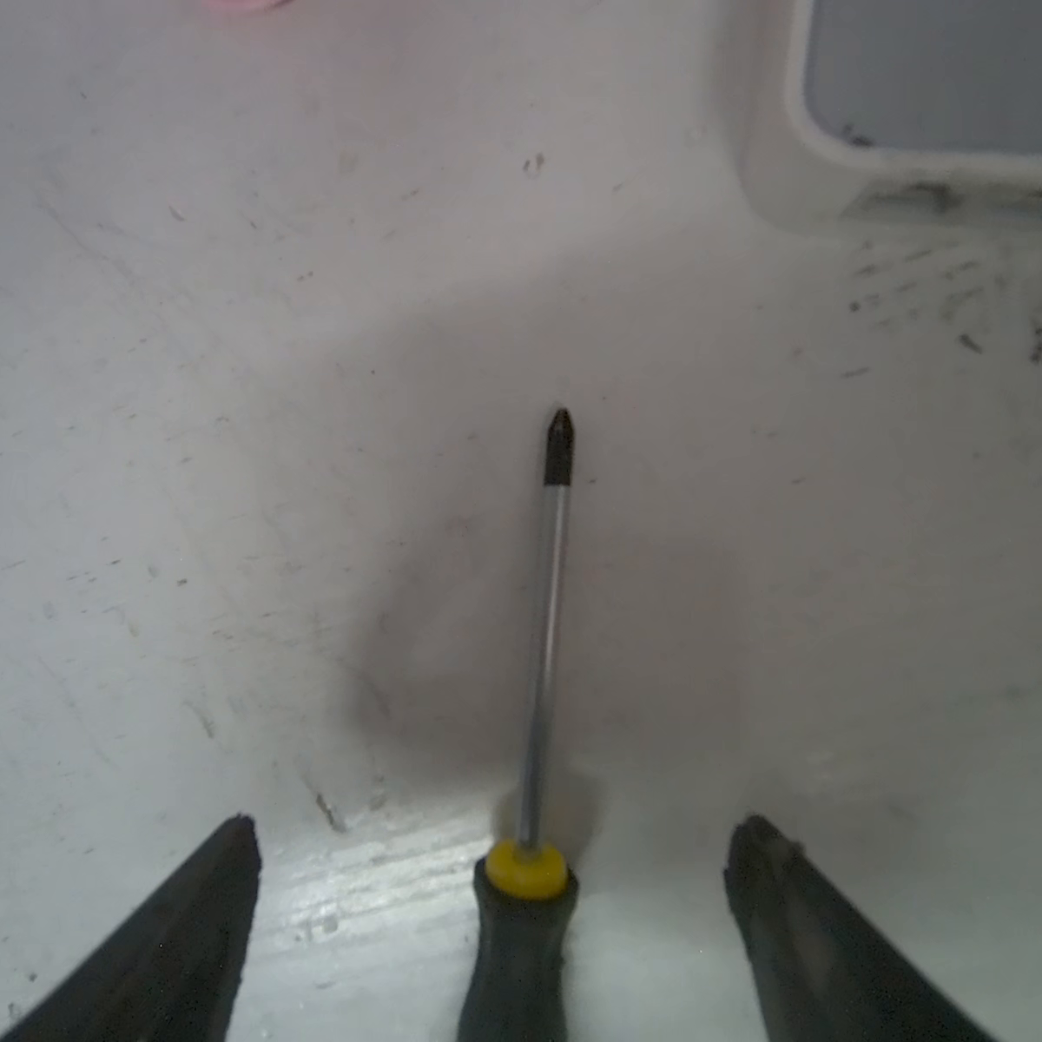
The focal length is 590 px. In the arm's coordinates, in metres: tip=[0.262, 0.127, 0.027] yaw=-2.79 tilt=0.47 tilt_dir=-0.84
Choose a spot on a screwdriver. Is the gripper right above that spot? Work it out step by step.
Screwdriver: pixel (526, 880)
Spot straight below the gripper: (507, 795)
Error right in the image: about 0.005 m
Error up in the image: about -0.009 m
Image right, in the arm's axes = (cos(yaw), sin(yaw)) = (cos(-2.79), sin(-2.79)) = (-0.939, -0.344)
Image up, in the arm's axes = (-sin(yaw), cos(yaw)) = (0.344, -0.939)
Move = error right * image right + error up * image up = 0.005 * (-0.939, -0.344) + (-0.009) * (0.344, -0.939) = (-0.008, 0.007) m
New position = tip + move = (0.262, 0.127) + (-0.008, 0.007) = (0.254, 0.134) m
Length of the move = sqrt((-0.008)^2 + 0.007^2) = 0.011 m
Lined up (within 0.02 m)? 0.011 < 0.02, so yes
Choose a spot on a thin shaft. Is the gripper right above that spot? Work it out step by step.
Thin shaft: pixel (561, 436)
Spot straight below the gripper: (507, 795)
Error right in the image: about 0.010 m
Error up in the image: about 0.062 m
Image right, in the arm's axes = (cos(yaw), sin(yaw)) = (cos(-2.79), sin(-2.79)) = (-0.939, -0.344)
Image up, in the arm's axes = (-sin(yaw), cos(yaw)) = (0.344, -0.939)
Move = error right * image right + error up * image up = 0.010 * (-0.939, -0.344) + 0.062 * (0.344, -0.939) = (0.012, -0.062) m
New position = tip + move = (0.262, 0.127) + (0.012, -0.062) = (0.274, 0.065) m
Length of the move = sqrt(0.012^2 + (-0.062)^2) = 0.063 m
Lined up (within 0.02 m)? 0.063 >= 0.02, so no
